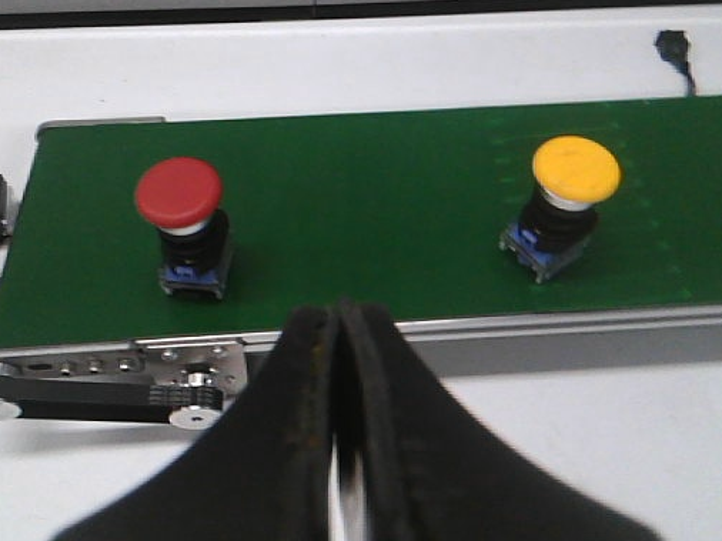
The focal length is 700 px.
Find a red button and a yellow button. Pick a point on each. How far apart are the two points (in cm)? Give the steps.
Red button: pixel (179, 193), depth ≈ 31.5 cm
Yellow button: pixel (571, 166), depth ≈ 32.2 cm
Difference across the image ≈ 17.9 cm
Depth difference = 32.2 - 31.5 = 0.7 cm
Straight-line distance = √(difference across the image² + depth difference²) = √(17.9² + 0.7²) = 17.9 cm
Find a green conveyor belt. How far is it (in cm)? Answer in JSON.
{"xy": [371, 207], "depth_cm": 39.3}
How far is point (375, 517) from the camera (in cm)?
6.9
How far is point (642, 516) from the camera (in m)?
0.36
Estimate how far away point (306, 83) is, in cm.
55.0
